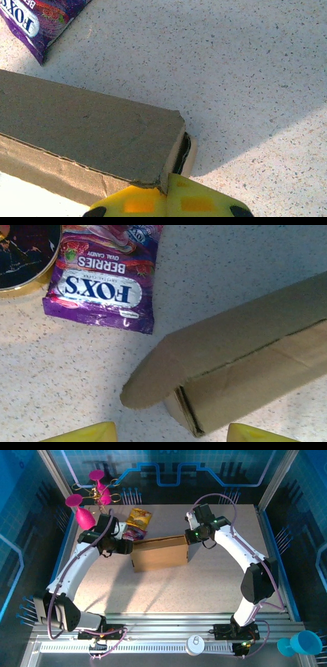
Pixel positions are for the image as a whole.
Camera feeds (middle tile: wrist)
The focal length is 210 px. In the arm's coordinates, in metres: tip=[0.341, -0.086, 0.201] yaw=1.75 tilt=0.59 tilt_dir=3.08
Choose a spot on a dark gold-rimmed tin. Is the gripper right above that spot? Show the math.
Dark gold-rimmed tin: at (18, 250)
Spot straight below the gripper: (148, 396)
Gap right in the picture ≈ -0.157 m
Gap up in the picture ≈ 0.173 m
Picture right, in the arm's axes = (cos(yaw), sin(yaw)) = (cos(1.75), sin(1.75)) = (-0.178, 0.984)
Picture up, in the arm's axes = (-sin(yaw), cos(yaw)) = (-0.984, -0.178)
Move = gap right · picture right + gap up · picture up = -0.157 · (-0.178, 0.984) + 0.173 · (-0.984, -0.178) = (-0.142, -0.185) m
Target = tip + move = (0.341, -0.086) + (-0.142, -0.185) = (0.199, -0.271) m
Length of the move = √((-0.142)² + (-0.185)²) = 0.233 m
Lined up (within 0.02 m)? 0.233 ≥ 0.02, so no
